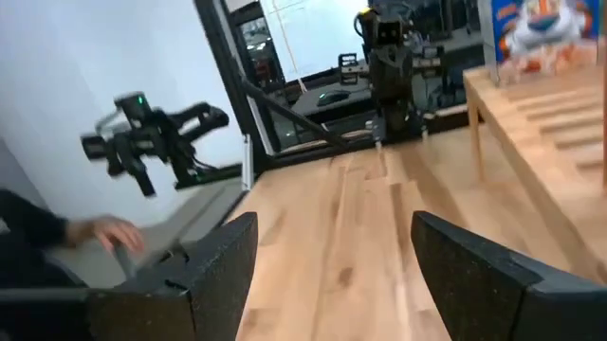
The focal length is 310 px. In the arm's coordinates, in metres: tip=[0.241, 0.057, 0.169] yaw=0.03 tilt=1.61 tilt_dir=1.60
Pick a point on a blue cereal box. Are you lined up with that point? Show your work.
Blue cereal box: at (541, 32)
Where the gripper would land if lowered vertically: below the picture
Gap right in the picture ≈ 0.199 m
Gap up in the picture ≈ 0.187 m
Picture right, in the arm's axes = (cos(yaw), sin(yaw)) = (cos(0.03), sin(0.03)) = (1.000, 0.030)
Picture up, in the arm's axes = (-sin(yaw), cos(yaw)) = (-0.030, 1.000)
Move = gap right × picture right + gap up × picture up = 0.199 × (1.000, 0.030) + 0.187 × (-0.030, 1.000) = (0.193, 0.193) m
New position = tip + move = (0.241, 0.057) + (0.193, 0.193) = (0.434, 0.250) m
Length of the move = √(0.193² + 0.193²) = 0.273 m
Lined up (within 0.02 m)? 0.273 ≥ 0.02, so no
